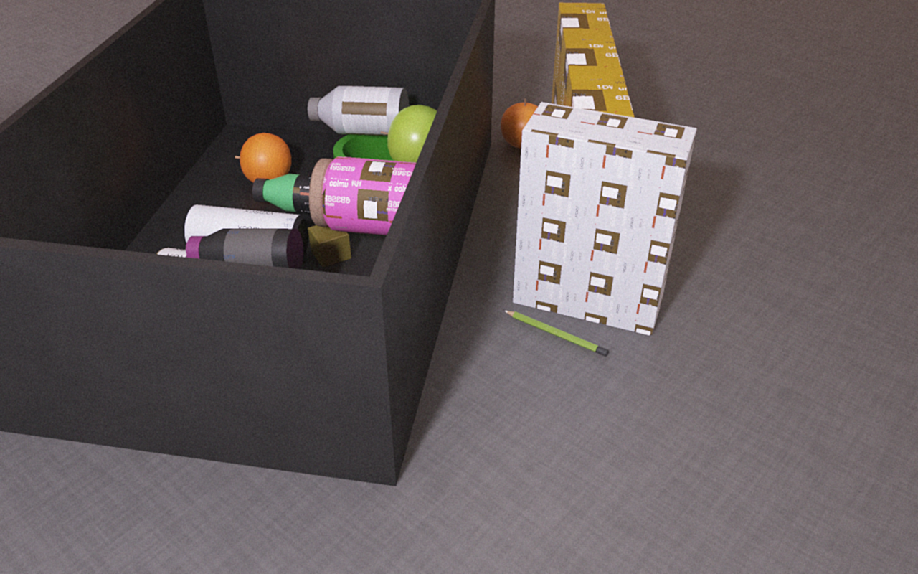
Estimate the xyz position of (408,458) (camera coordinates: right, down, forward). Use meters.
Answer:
(-0.045, 0.152, 0.732)

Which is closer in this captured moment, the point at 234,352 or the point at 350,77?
the point at 234,352

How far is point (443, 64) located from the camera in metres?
1.092

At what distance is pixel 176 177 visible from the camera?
1074mm

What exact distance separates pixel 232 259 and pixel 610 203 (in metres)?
0.363

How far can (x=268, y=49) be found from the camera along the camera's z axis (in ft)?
3.679

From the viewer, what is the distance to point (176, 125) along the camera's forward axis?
1.057m

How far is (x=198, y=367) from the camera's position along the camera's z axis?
65.4 cm

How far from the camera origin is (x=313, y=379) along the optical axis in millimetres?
641

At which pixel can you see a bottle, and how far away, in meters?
(358, 109), 1.040 meters

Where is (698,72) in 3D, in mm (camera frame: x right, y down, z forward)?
(395, -353, 1355)

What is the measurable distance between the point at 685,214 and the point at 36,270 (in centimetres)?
73.4

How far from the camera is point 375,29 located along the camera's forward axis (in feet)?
3.534

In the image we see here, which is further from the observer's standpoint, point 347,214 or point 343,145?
point 343,145

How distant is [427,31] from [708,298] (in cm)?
49.4

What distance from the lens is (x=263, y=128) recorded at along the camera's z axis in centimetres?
119.9

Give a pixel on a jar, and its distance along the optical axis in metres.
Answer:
(357, 194), 0.876 metres

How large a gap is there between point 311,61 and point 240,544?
68.9cm

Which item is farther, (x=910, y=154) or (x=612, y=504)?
(x=910, y=154)
